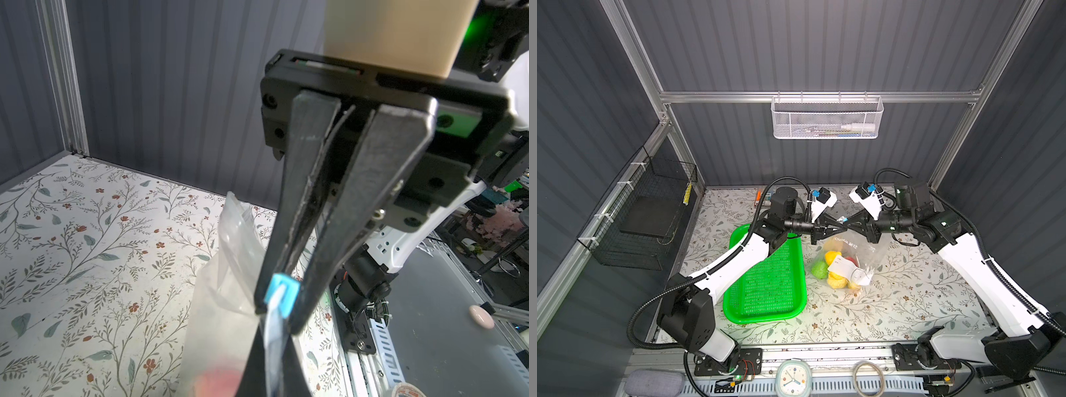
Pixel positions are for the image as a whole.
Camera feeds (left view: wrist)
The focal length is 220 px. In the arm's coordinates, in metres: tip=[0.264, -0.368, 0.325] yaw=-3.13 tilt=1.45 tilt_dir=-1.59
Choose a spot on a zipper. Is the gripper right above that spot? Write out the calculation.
Zipper: at (275, 343)
Where the gripper would land: (269, 327)
Gap right in the picture ≈ -0.003 m
Gap up in the picture ≈ -0.016 m
Picture right, in the arm's axes = (cos(yaw), sin(yaw)) = (cos(-3.13), sin(-3.13)) = (-1.000, -0.012)
Picture up, in the arm's axes = (-sin(yaw), cos(yaw)) = (0.012, -1.000)
Move = gap right * picture right + gap up * picture up = -0.003 * (-1.000, -0.012) + (-0.016) * (0.012, -1.000) = (0.003, 0.016) m
Goal = tip + move = (0.264, -0.368) + (0.003, 0.016) = (0.267, -0.352) m
Distance to move = sqrt(0.003^2 + 0.016^2) = 0.016 m
Lined up (within 0.02 m)? 0.016 < 0.02, so yes
